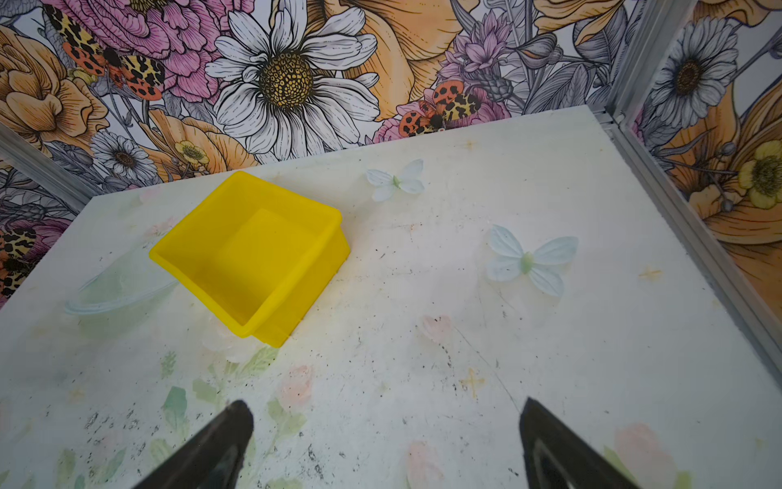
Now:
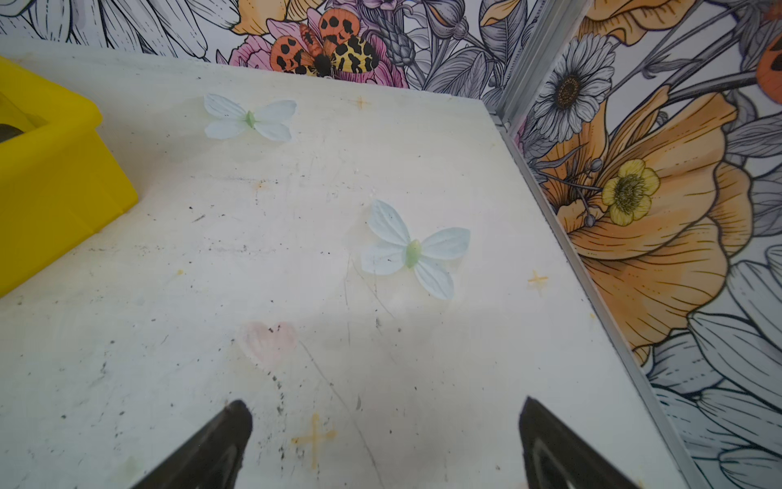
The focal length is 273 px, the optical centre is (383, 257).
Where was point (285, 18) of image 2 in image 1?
[408, 101]
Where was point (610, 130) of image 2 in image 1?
[740, 112]
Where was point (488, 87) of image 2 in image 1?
[593, 89]
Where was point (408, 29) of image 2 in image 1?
[505, 73]
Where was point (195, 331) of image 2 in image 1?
[396, 321]
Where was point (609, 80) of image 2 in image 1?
[733, 62]
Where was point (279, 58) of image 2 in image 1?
[404, 127]
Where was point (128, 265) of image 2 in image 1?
[355, 287]
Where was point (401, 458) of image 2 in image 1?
[530, 397]
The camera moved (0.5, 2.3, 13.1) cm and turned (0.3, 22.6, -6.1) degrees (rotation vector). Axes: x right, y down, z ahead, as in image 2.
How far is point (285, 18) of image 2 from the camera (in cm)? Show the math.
In image 1: (408, 101)
Lens distortion: small, but non-square pixels can throw off triangulation
Depth ≈ 35.7 cm
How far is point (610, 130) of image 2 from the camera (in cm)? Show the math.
In image 1: (740, 112)
Lens distortion: small, but non-square pixels can throw off triangulation
Depth ≈ 32.2 cm
